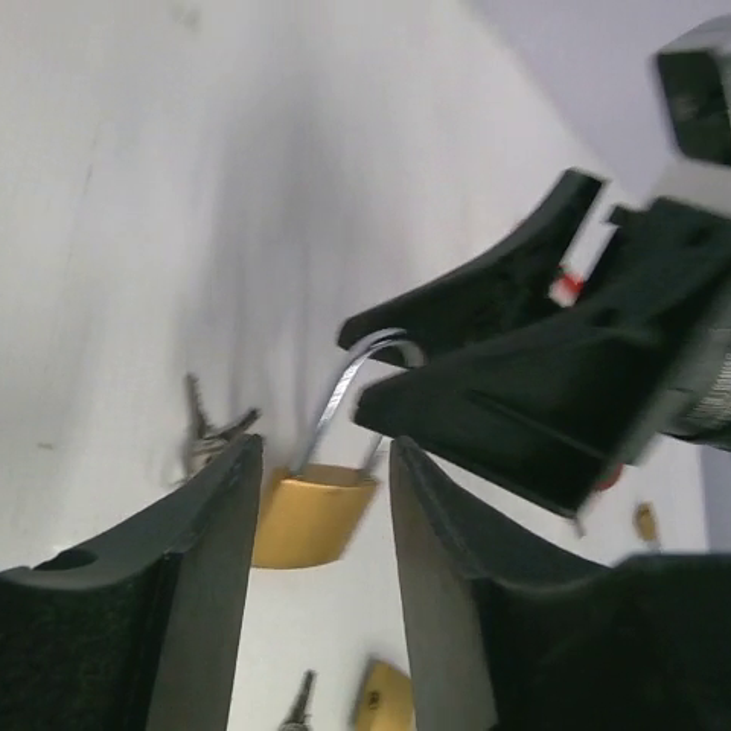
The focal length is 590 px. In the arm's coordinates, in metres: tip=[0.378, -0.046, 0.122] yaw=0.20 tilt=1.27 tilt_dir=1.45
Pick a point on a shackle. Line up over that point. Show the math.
Shackle: pixel (379, 341)
Where the gripper would land: (120, 473)
Gap right in the picture ~ 0.072 m
Gap up in the picture ~ 0.054 m
Picture right, in the arm's axes = (cos(yaw), sin(yaw)) = (cos(0.20), sin(0.20)) = (0.980, 0.199)
Picture up, in the arm's axes = (-sin(yaw), cos(yaw)) = (-0.199, 0.980)
Move = gap right * picture right + gap up * picture up = 0.072 * (0.980, 0.199) + 0.054 * (-0.199, 0.980) = (0.060, 0.067) m
New position = tip + move = (0.378, -0.046) + (0.060, 0.067) = (0.438, 0.021) m
Length of the move = sqrt(0.060**2 + 0.067**2) = 0.090 m
Lined up to begin with (within 0.02 m)? 0.090 >= 0.02, so no
